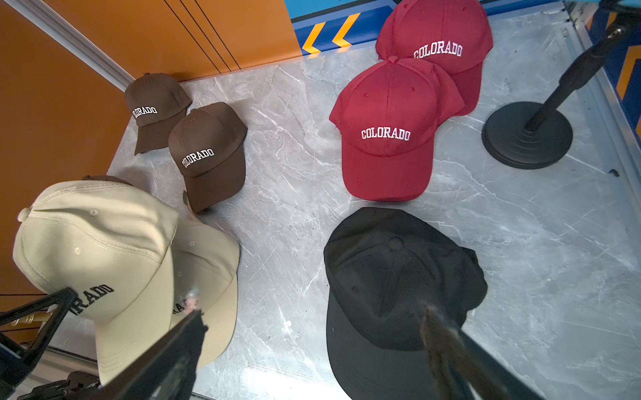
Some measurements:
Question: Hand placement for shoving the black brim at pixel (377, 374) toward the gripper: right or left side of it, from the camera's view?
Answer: right

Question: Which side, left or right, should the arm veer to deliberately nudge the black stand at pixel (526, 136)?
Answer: right

